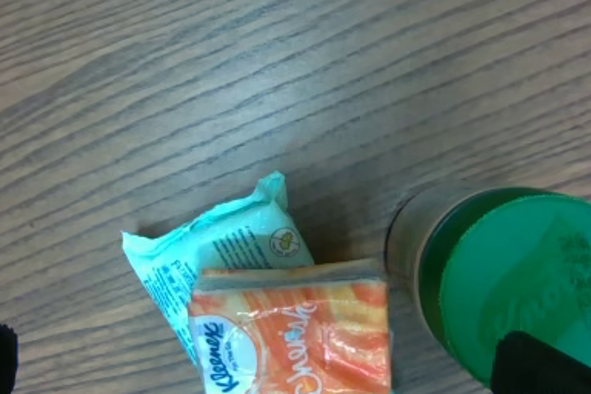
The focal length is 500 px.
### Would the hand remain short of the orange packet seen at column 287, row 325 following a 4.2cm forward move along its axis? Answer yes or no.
yes

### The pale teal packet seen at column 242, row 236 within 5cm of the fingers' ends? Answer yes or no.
no

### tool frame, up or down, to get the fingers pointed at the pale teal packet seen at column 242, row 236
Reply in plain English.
Shift down.

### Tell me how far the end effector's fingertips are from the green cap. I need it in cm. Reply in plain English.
10.6cm.

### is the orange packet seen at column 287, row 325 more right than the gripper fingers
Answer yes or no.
yes

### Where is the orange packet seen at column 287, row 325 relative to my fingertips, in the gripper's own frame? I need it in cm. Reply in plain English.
Move the gripper 1.1cm right, 5.9cm down and 7.5cm forward.

